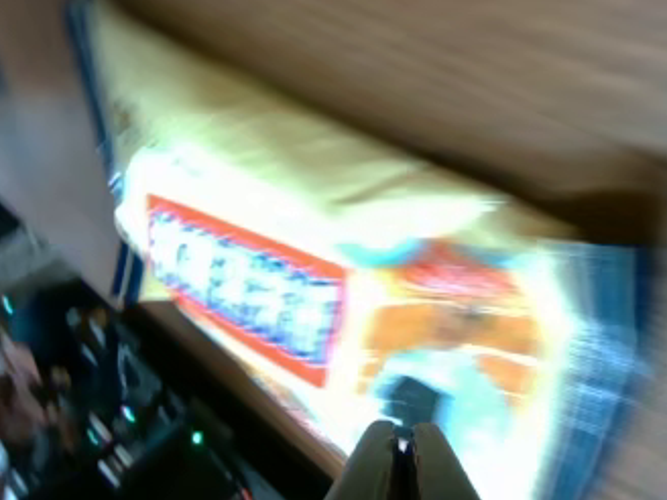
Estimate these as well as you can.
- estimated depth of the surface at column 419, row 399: 0.19 metres.
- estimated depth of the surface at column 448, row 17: 0.14 metres.
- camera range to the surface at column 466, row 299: 0.16 metres.
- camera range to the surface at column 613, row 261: 0.14 metres.
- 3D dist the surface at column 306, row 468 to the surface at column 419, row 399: 0.26 metres.
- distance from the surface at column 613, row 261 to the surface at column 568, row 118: 0.03 metres.
